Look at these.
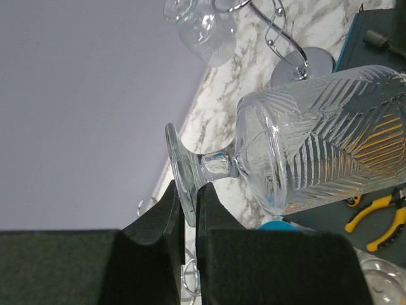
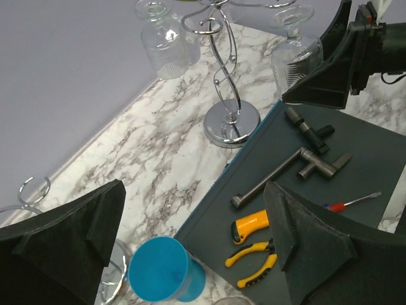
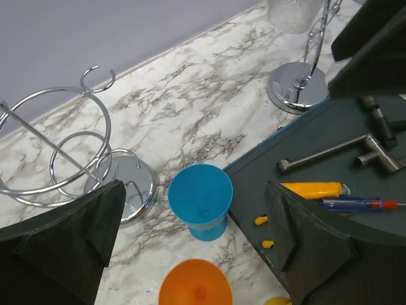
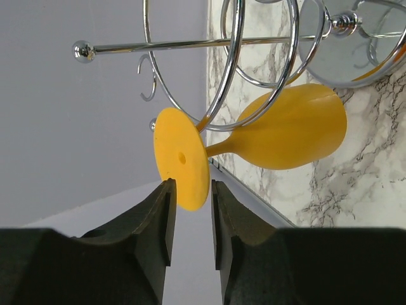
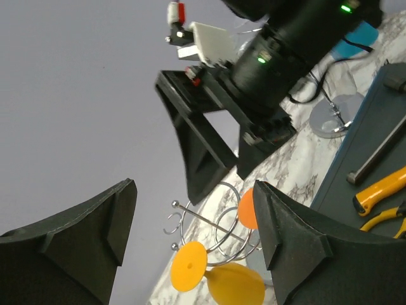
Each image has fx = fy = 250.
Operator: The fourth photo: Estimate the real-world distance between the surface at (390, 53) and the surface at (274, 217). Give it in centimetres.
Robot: About 35.5 centimeters
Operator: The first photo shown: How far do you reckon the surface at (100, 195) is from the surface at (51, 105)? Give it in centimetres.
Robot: About 24.4 centimeters
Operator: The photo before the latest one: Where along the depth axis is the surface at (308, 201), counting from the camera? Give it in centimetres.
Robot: About 42.4 centimeters
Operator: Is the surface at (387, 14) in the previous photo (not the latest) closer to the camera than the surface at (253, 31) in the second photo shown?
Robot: Yep
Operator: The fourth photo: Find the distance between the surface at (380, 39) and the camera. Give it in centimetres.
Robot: About 27.1 centimeters
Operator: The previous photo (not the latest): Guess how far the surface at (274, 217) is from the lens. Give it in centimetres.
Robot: About 52.2 centimeters
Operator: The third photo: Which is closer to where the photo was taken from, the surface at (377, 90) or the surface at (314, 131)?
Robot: The surface at (377, 90)
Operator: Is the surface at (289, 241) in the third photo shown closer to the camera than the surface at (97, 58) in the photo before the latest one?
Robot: Yep
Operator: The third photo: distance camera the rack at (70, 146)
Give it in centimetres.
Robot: About 55.8 centimeters
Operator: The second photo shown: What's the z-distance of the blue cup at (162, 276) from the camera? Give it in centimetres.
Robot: About 39.6 centimeters
